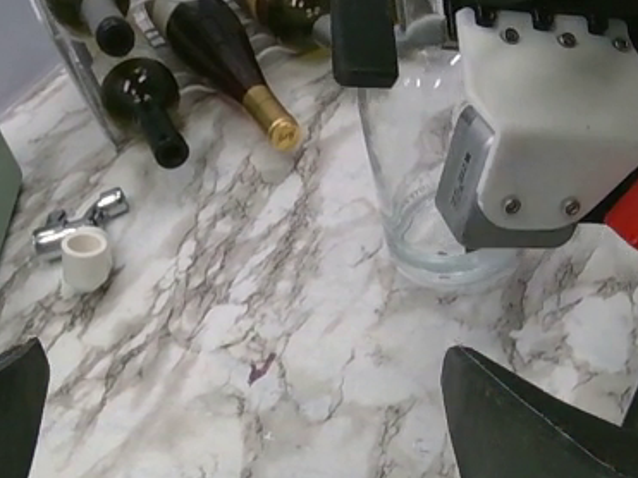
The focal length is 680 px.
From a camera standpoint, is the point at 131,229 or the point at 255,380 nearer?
the point at 255,380

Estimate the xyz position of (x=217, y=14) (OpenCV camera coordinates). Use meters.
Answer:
(-0.100, -0.219, 0.666)

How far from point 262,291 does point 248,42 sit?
28.0cm

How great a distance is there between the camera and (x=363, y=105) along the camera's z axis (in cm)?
39.5

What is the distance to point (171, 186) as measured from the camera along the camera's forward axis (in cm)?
60.4

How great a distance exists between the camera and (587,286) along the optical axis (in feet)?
1.434

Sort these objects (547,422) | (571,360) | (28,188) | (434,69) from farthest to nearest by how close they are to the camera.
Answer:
(28,188) > (571,360) > (434,69) > (547,422)

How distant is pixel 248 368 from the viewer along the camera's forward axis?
17.63 inches

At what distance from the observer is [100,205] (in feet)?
1.899

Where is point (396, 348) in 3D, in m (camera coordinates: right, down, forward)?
(0.049, 0.071, 0.435)

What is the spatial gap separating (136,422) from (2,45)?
1.810 feet

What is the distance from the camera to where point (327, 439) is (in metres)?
0.400

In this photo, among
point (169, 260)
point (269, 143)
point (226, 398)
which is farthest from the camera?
point (269, 143)

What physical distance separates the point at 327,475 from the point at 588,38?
0.269 meters

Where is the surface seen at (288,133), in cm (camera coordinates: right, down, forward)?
(-2.6, -8.6, 56.1)

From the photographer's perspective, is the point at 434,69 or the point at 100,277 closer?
the point at 434,69

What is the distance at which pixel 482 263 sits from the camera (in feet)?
1.498

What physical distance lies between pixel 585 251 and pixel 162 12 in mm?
479

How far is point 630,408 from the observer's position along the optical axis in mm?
375

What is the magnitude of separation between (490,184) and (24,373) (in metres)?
0.141

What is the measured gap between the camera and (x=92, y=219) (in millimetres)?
569

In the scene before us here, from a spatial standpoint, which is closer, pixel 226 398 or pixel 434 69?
pixel 434 69

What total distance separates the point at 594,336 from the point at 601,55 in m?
0.236
